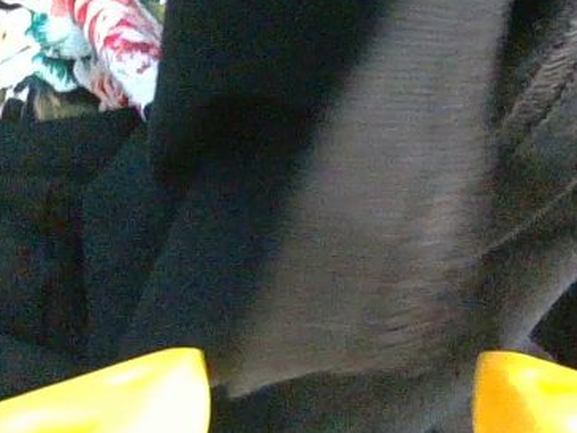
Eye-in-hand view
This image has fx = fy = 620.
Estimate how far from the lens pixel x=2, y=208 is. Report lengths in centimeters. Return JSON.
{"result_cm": 17.4}
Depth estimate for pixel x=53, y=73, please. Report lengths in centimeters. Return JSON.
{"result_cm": 24.4}
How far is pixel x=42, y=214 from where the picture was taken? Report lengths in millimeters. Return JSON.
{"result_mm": 177}
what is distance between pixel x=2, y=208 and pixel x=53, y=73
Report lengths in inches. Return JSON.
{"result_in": 3.5}
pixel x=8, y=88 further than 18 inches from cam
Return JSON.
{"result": false}
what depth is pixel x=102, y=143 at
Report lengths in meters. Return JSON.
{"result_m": 0.204}
